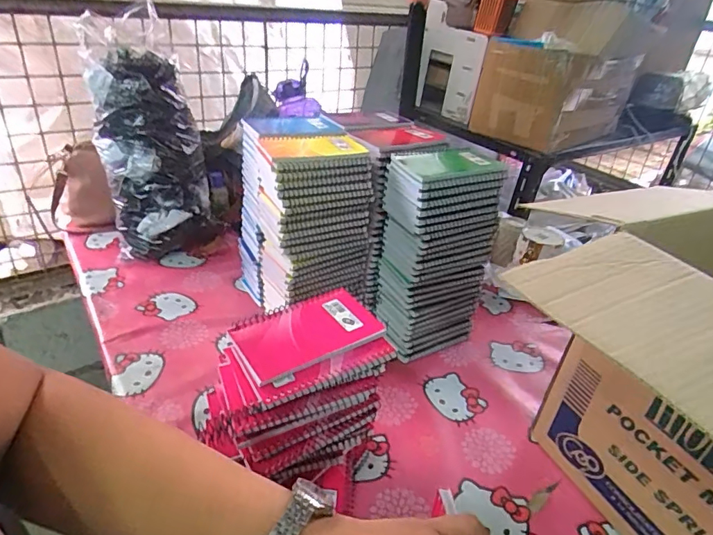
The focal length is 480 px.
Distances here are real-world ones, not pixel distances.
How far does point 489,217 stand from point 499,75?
609mm

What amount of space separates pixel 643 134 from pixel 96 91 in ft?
4.64

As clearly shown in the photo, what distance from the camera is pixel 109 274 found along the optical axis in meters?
0.81

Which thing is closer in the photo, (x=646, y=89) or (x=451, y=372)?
(x=451, y=372)

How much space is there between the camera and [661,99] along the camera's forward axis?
135.3 cm

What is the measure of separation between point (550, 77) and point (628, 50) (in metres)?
0.28

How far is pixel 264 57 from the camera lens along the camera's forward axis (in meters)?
1.16

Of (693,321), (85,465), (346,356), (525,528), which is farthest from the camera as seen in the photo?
(525,528)

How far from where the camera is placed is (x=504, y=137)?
1138 mm

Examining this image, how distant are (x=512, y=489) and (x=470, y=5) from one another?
1.20 metres

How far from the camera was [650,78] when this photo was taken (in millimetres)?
1272

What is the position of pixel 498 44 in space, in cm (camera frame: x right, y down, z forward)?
(31.0, -48.8, 104.6)

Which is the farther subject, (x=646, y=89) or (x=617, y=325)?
(x=646, y=89)

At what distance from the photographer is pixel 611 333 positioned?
33.4 centimetres

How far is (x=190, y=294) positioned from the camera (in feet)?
2.62

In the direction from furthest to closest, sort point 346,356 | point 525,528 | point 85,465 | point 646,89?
1. point 646,89
2. point 525,528
3. point 346,356
4. point 85,465

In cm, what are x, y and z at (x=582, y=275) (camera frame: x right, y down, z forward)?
(18.5, 0.7, 39.1)

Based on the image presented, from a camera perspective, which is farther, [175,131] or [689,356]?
[175,131]

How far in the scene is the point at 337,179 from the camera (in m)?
0.61

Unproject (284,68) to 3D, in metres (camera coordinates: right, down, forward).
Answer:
(-0.177, -0.492, 1.183)

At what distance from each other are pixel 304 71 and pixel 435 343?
0.81m

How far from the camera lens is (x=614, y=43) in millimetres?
1052

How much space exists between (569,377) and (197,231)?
666 mm
